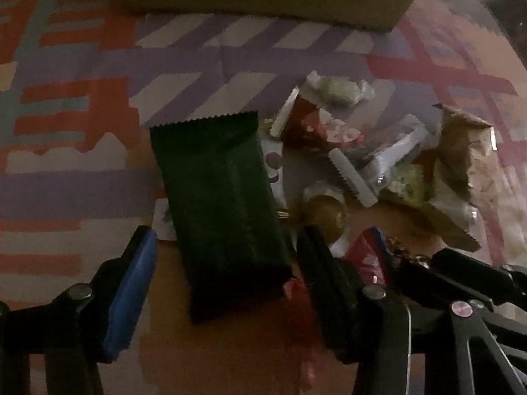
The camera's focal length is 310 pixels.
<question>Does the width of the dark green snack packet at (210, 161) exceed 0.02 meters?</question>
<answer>yes</answer>
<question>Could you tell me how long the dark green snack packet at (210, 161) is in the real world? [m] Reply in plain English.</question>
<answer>The longest visible dimension of the dark green snack packet at (210, 161) is 0.090 meters.</answer>
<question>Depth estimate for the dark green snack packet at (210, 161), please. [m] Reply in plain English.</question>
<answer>From the look of it, the dark green snack packet at (210, 161) is 0.145 meters from the camera.</answer>
